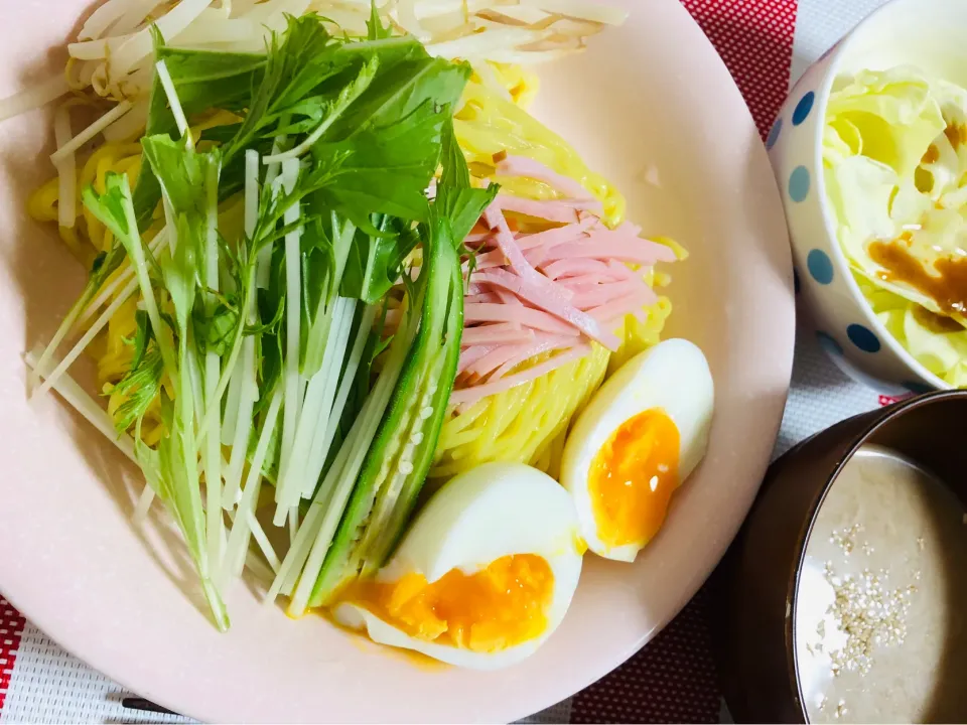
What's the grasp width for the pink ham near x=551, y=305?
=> 0.004m
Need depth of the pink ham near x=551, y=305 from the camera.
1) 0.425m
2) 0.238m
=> 2
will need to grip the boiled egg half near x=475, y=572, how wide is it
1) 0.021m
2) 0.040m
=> 2
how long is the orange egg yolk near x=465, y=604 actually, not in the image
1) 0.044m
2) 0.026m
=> 1
